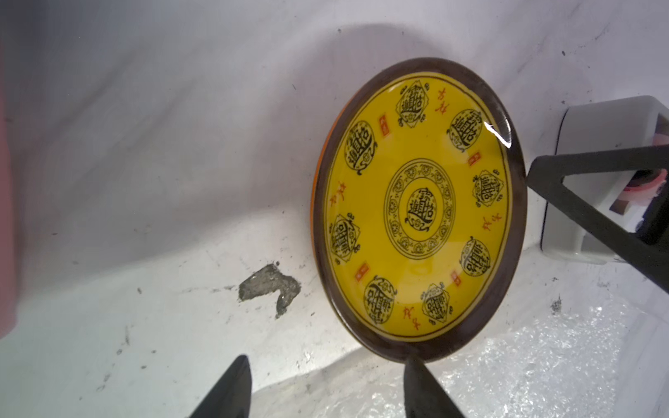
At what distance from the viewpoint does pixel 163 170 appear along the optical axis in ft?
0.403

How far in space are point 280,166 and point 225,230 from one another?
4.0cm

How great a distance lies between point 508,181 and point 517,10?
120 millimetres

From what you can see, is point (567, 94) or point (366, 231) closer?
point (366, 231)

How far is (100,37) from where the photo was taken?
11.3 centimetres

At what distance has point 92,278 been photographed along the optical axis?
11.6 centimetres

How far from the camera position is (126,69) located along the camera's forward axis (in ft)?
0.381

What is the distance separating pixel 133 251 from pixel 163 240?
0.49 inches

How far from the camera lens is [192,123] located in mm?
126

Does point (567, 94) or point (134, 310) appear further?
point (567, 94)

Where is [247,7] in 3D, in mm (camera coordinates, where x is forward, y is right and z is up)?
(132, -41, 89)

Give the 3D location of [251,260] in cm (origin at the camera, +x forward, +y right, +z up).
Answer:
(13.9, -4.2, -2.4)

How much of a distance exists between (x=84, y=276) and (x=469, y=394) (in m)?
0.244

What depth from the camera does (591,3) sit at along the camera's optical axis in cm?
22.8

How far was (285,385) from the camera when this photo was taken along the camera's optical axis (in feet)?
0.492

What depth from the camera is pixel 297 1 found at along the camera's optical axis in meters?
0.140

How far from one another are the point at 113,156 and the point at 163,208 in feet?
0.089

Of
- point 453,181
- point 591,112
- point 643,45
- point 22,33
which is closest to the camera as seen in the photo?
point 22,33

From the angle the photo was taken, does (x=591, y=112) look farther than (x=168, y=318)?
Yes

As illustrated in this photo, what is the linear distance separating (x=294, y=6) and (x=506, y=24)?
0.151 metres

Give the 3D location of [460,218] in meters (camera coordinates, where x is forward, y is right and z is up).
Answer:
(0.171, 0.077, -0.006)

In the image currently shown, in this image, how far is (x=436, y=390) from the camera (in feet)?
0.247

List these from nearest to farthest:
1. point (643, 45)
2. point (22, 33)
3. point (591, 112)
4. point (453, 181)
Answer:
1. point (22, 33)
2. point (453, 181)
3. point (591, 112)
4. point (643, 45)
